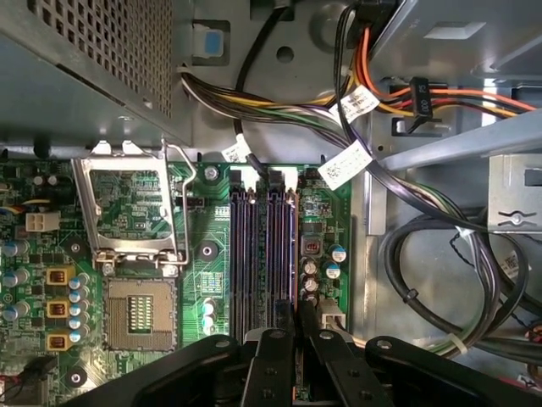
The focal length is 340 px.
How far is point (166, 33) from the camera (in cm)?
14.7
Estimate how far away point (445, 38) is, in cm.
13.7
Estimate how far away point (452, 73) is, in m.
0.174
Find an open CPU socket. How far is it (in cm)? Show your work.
Location: (140, 318)
Endpoints: (104, 314), (175, 314)
Span in the image = 175 - 104 = 71 px
True span ≈ 4.0 cm
Depth = focal length * true span / span in the image = 340 * 4.0 / 71 = 19.2 cm
